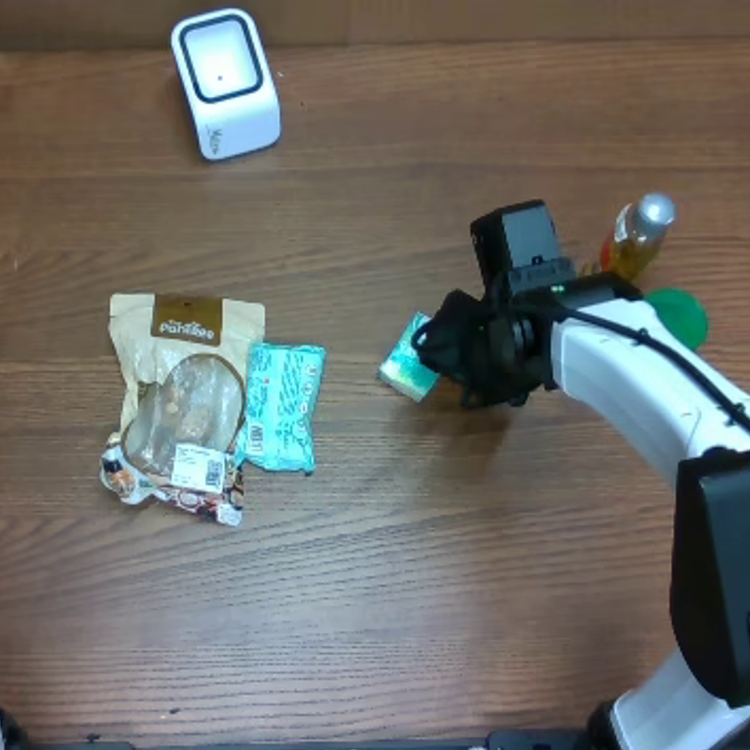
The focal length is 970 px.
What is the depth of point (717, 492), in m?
0.456
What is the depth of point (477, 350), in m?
0.789
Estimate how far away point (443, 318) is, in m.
0.826
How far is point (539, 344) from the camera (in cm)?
65.8
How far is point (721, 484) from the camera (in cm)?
45.8
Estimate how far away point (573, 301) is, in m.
0.643
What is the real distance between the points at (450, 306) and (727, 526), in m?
0.399
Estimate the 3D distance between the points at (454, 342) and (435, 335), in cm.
1.8
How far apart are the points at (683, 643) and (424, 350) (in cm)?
36.0
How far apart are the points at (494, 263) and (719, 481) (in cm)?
31.5
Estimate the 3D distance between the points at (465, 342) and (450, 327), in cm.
2.1
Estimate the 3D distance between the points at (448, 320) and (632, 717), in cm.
34.0
